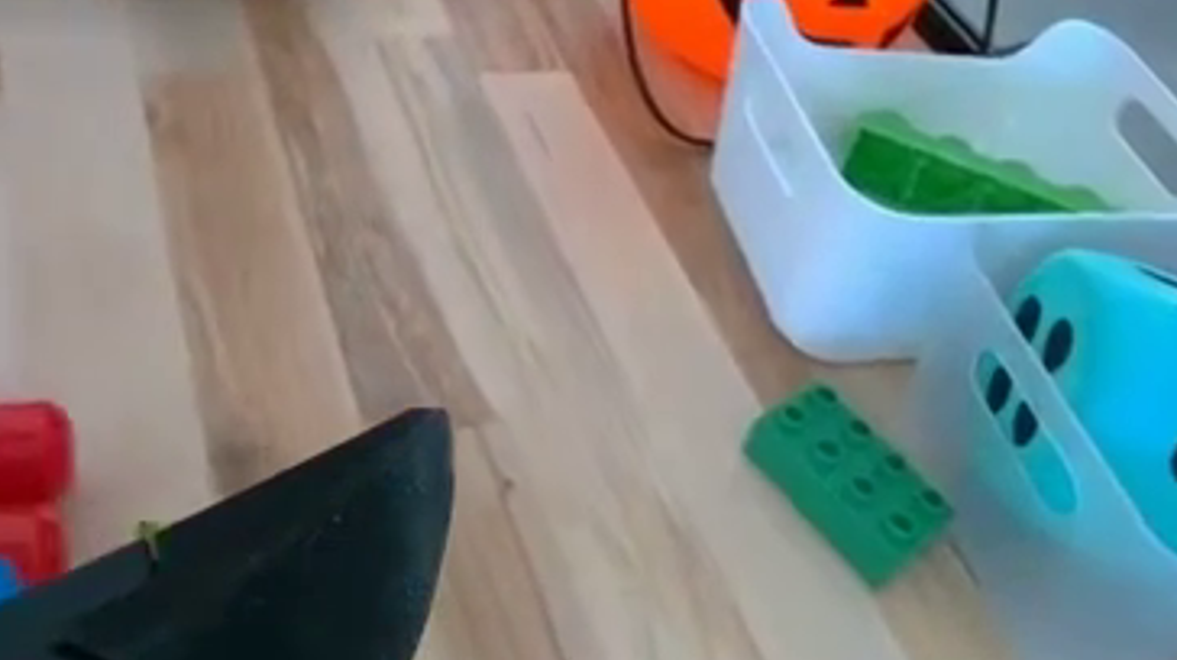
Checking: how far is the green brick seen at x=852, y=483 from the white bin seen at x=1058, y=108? Best guess: 0.248 meters.
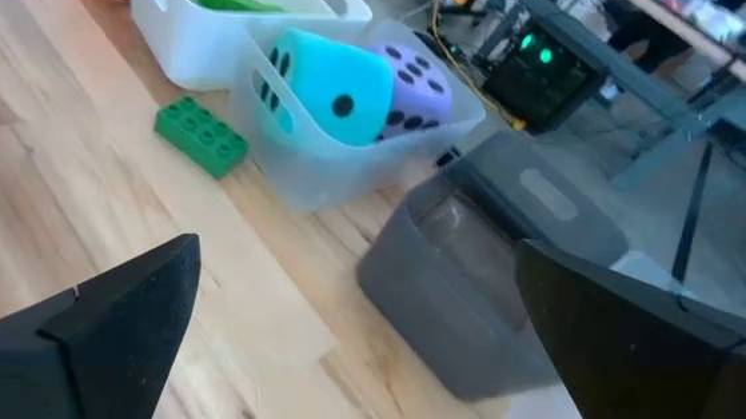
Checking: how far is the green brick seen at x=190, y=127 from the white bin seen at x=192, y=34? Best guess: 0.071 meters.
